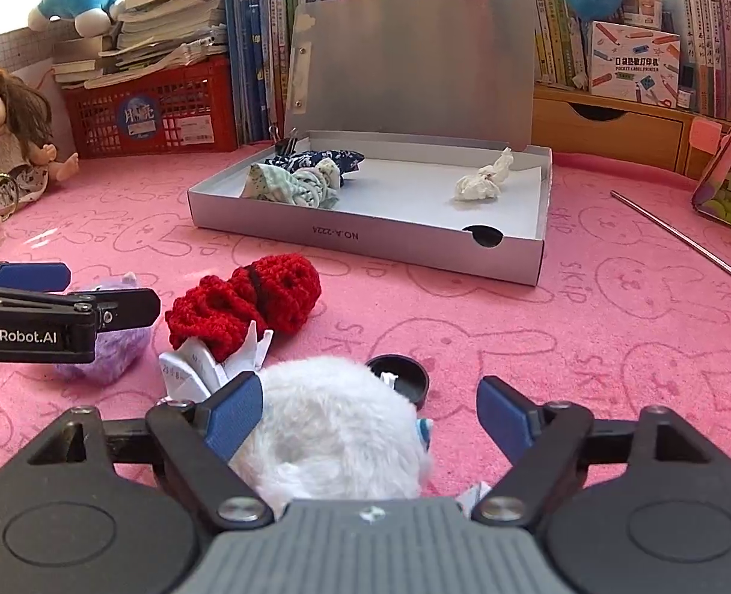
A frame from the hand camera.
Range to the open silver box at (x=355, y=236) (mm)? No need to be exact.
316 mm
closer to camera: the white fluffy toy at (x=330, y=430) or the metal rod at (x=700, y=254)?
The white fluffy toy
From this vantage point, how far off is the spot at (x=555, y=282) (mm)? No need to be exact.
288 mm
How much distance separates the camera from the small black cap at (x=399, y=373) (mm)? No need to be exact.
220 mm
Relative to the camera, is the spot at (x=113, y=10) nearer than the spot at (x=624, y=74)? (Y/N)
N
